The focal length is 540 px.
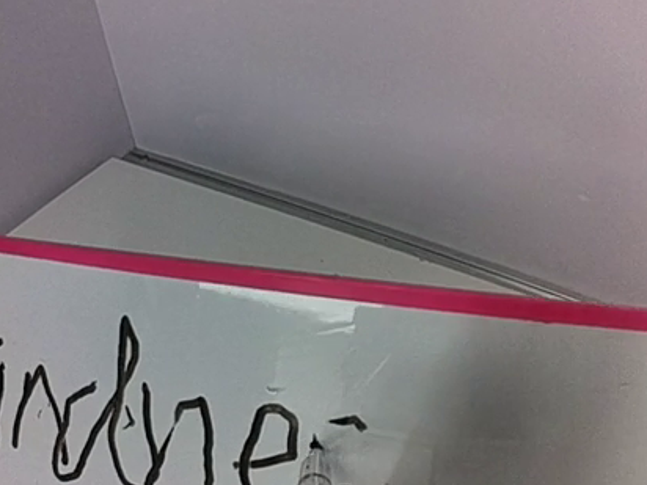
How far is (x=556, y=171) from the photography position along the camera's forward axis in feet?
1.414

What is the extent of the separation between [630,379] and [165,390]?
0.450 ft

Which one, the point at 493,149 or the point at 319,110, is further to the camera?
the point at 319,110

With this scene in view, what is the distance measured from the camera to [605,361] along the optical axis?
0.130m

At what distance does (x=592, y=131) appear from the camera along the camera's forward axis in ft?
1.279

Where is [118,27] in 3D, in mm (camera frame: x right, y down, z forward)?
(-267, -284, 637)

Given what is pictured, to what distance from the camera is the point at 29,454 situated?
17.7 centimetres

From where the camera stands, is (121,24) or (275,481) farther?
(121,24)

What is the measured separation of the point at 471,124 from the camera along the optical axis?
1.487ft

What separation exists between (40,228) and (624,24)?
2.157 feet

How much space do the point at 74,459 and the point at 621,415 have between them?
0.181 meters

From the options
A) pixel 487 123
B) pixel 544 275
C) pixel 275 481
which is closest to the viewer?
pixel 275 481

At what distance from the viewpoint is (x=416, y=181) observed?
20.79 inches

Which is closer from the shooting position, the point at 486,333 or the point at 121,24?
the point at 486,333

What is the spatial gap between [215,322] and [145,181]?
571 millimetres

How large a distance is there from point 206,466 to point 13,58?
607 mm

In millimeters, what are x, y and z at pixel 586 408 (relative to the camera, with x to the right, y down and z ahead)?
(73, 45, 132)

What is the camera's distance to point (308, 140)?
578 millimetres

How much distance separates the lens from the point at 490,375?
0.452ft

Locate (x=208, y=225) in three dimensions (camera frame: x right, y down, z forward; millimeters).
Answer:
(-128, -19, 593)

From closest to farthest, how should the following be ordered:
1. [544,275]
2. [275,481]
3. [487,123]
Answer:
[275,481] < [487,123] < [544,275]

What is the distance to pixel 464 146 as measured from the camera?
47.2 cm

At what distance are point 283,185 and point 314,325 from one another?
51.0cm
